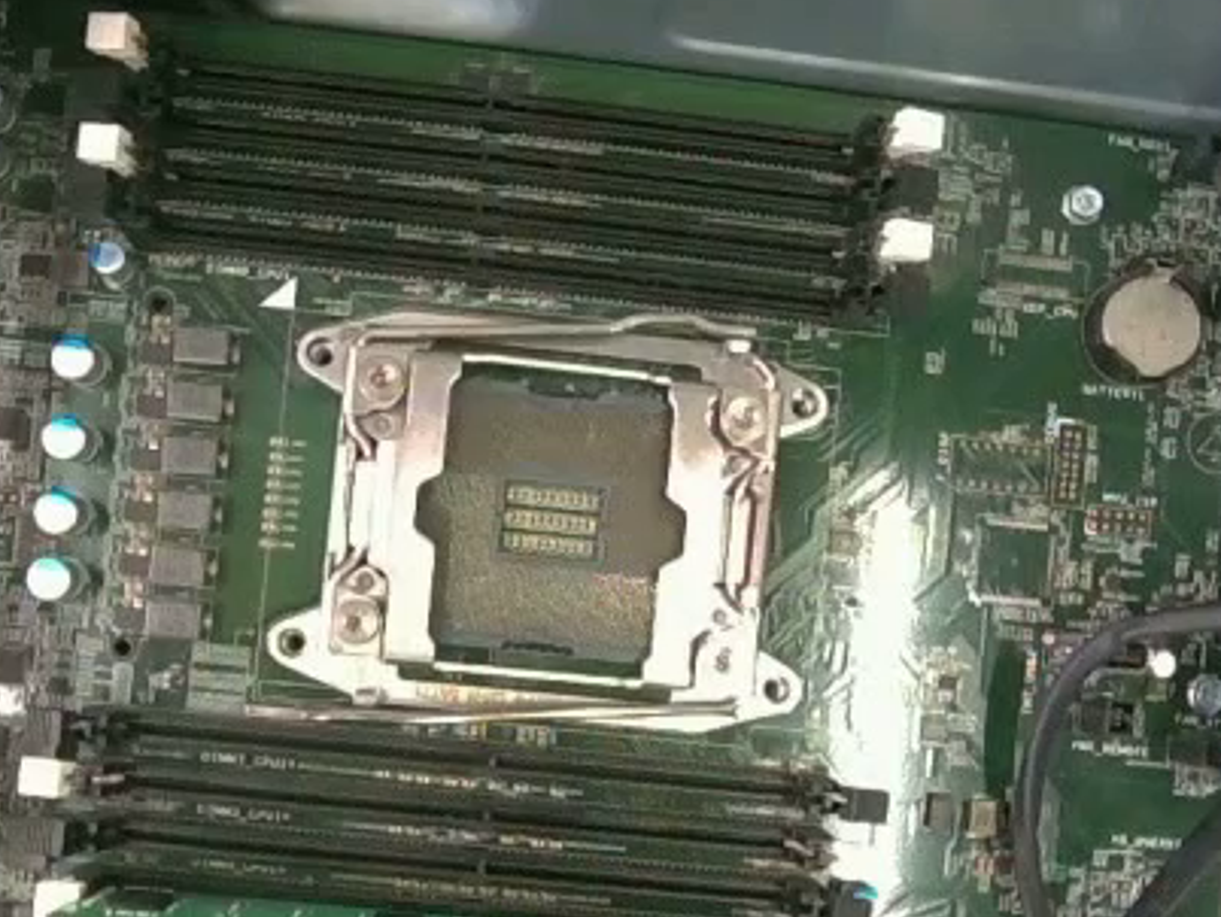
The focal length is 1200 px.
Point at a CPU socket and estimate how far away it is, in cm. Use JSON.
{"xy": [554, 487], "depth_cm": 23.1}
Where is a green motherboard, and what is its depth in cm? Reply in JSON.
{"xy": [1028, 469], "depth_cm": 23.8}
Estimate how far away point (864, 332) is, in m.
0.236
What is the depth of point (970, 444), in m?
0.237
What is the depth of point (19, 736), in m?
0.229
